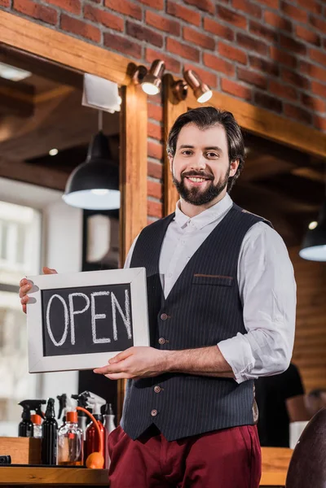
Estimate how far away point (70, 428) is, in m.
2.70
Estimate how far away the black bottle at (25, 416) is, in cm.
276.4
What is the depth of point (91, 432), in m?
2.74
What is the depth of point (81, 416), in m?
2.85
